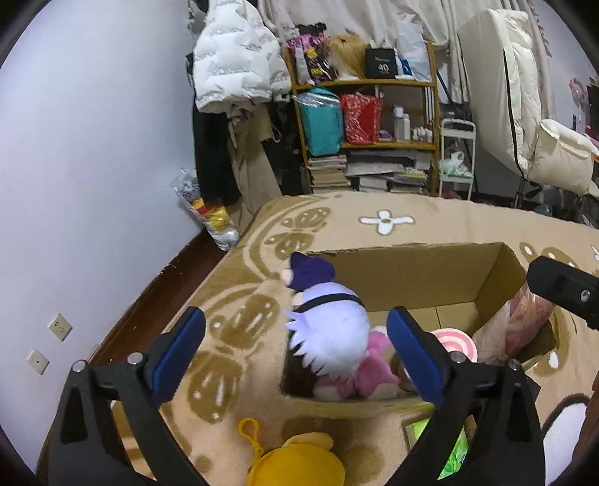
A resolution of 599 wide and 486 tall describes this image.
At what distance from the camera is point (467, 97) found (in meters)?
0.76

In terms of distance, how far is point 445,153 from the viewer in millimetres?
951

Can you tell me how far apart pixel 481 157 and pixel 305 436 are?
5.114 feet

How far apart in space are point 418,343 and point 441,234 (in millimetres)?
390

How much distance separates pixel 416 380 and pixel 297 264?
0.14 metres

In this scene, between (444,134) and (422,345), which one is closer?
(422,345)

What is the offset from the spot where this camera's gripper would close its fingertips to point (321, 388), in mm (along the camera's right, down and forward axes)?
(18, 67, 8)

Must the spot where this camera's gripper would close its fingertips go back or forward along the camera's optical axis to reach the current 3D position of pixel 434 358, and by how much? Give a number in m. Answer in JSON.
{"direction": "back", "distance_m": 0.067}

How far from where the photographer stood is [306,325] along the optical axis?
13.8 centimetres

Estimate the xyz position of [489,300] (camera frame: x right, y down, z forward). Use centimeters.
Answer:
(24.7, 7.2, 21.4)

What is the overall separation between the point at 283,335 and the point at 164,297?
3.259 ft

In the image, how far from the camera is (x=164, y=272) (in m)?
1.03

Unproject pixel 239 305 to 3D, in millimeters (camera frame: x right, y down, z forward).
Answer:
(-87, 94, 341)

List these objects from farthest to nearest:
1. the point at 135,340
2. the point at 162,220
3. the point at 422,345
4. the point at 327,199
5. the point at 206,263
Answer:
the point at 206,263 → the point at 162,220 → the point at 135,340 → the point at 327,199 → the point at 422,345

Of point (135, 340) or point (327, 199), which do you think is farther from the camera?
point (135, 340)

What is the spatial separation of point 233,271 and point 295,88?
36.67 inches

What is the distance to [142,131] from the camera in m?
0.80

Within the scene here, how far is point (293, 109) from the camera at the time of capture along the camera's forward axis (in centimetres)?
103.5

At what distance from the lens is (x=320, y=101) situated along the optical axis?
0.90m

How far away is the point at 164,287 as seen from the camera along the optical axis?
40.28 inches

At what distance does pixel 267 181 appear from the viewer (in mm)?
1123

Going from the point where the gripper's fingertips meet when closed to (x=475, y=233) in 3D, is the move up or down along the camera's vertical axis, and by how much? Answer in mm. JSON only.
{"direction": "up", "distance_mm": 58}

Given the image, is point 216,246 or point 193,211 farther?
point 216,246

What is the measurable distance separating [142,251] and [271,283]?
87.3 cm

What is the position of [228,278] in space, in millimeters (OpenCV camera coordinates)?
(-123, 62, 401)

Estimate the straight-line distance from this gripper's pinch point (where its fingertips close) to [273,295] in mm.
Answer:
221

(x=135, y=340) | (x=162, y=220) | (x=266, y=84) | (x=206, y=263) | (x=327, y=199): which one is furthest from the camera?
(x=206, y=263)
